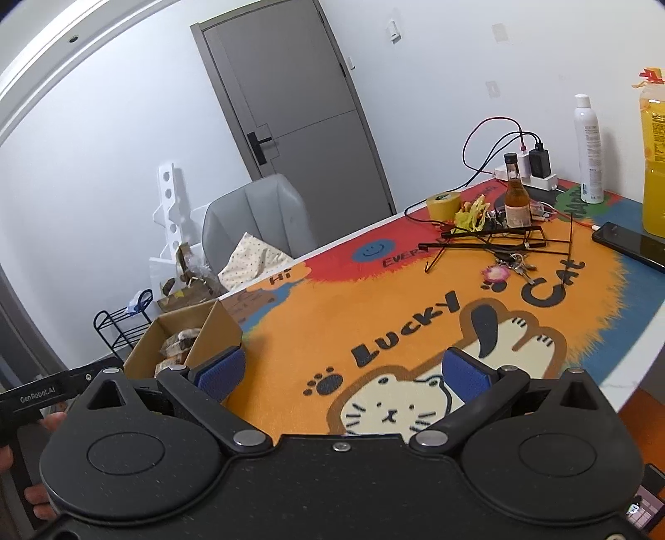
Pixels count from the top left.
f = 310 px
**Question:** Which is more close to camera, the spot at pixel (320, 87) or the spot at pixel (296, 292)?
**Answer:** The spot at pixel (296, 292), it seems.

**Question:** Is the spot at pixel (342, 423) in front of the spot at pixel (262, 233), as seen from the camera?
**Answer:** yes

**Question:** Would the spot at pixel (530, 92) be farther from the viewpoint than the spot at pixel (402, 345)?
**Answer:** yes

**Question:** Let me know the depth of the spot at pixel (267, 313).
**Answer:** Roughly 59.3 cm from the viewpoint.

**Question:** Tell me the distance between the spot at pixel (267, 313) and the spot at pixel (262, 233).
**Answer:** It's about 76.9 cm.

